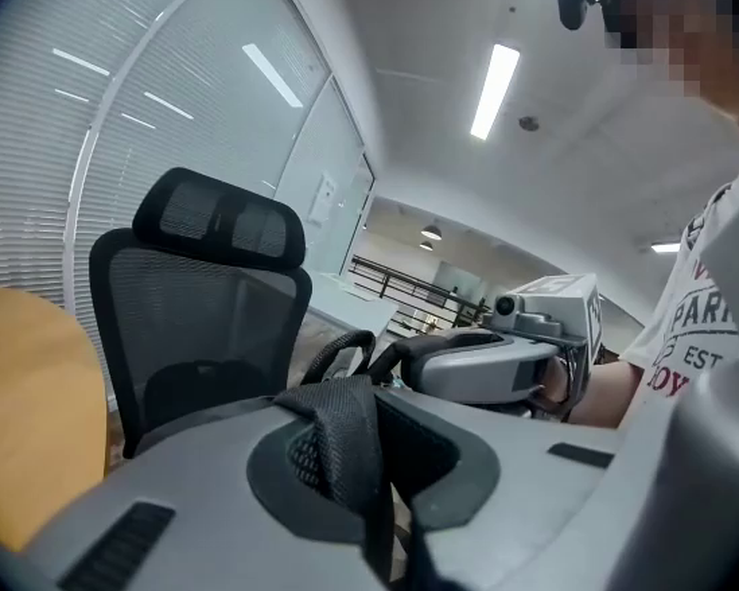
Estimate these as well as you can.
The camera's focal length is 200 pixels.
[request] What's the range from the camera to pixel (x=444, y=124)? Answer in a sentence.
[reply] In this image, the depth of pixel (x=444, y=124) is roughly 2.14 metres.
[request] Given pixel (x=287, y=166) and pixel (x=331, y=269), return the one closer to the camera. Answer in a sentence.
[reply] In this photo, of pixel (x=287, y=166) and pixel (x=331, y=269), the one closer to the camera is pixel (x=287, y=166).
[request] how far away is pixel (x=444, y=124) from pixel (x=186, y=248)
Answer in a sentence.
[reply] The estimated distance from pixel (x=444, y=124) to pixel (x=186, y=248) is 3.18 metres.
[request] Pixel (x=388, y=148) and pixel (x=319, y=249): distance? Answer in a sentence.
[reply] Going straight from pixel (x=388, y=148) to pixel (x=319, y=249) covers 2.01 metres.
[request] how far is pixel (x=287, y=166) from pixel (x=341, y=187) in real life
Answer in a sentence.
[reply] The segment joining pixel (x=341, y=187) and pixel (x=287, y=166) has a length of 0.99 metres.
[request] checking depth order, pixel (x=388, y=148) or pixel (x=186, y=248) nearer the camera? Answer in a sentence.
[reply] In this photo, of pixel (x=388, y=148) and pixel (x=186, y=248), the one closer to the camera is pixel (x=186, y=248).
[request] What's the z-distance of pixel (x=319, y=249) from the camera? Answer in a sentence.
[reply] From where the picture was taken, pixel (x=319, y=249) is about 2.21 metres away.
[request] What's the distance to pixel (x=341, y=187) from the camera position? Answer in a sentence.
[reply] In this image, the depth of pixel (x=341, y=187) is roughly 2.10 metres.
